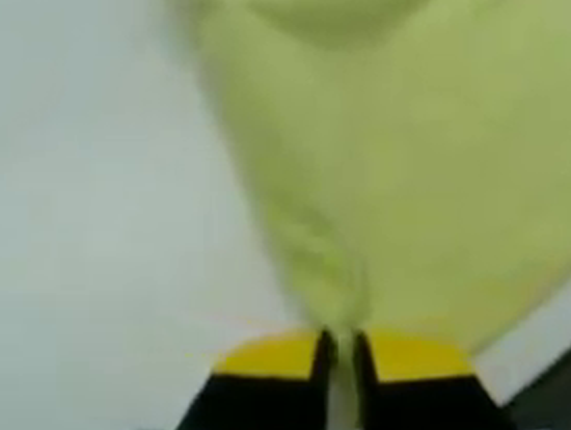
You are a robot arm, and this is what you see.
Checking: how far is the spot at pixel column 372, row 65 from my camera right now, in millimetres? 159
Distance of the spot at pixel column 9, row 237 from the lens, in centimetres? 13.1
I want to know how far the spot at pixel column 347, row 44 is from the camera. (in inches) 6.3
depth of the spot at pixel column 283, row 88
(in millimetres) 145
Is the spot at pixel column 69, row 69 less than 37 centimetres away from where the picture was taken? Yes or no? yes
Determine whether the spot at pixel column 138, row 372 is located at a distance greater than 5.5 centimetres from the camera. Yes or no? yes
